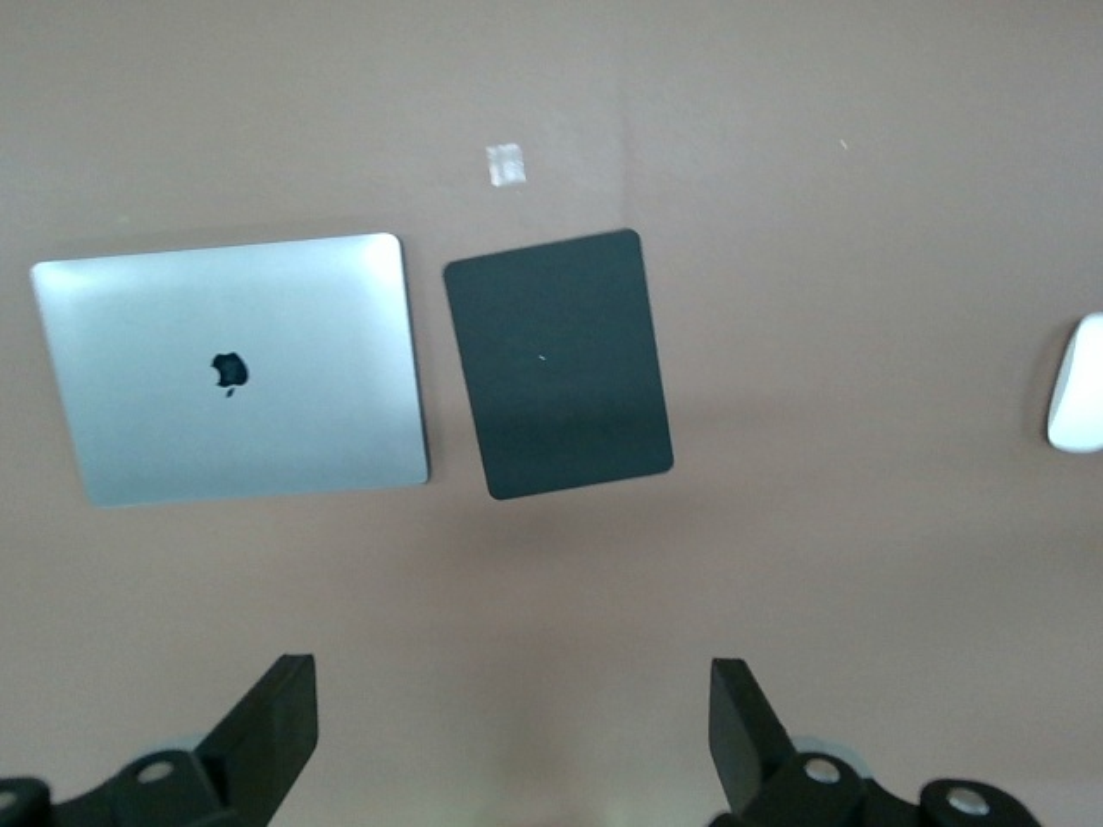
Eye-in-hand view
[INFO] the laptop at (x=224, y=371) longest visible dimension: 305 mm
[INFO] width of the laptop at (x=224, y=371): 211 mm
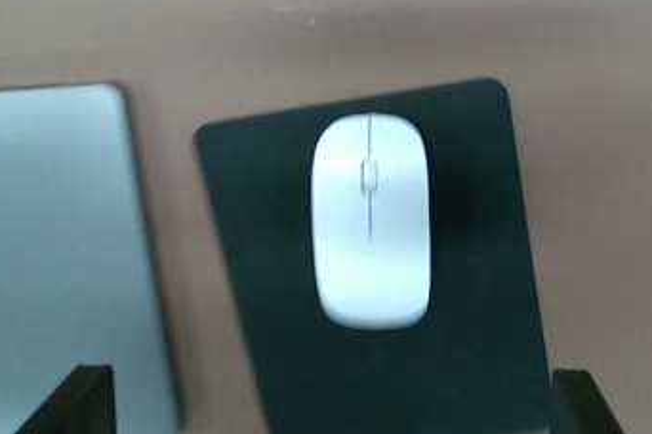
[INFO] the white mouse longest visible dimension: 112 mm
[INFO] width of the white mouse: 56 mm
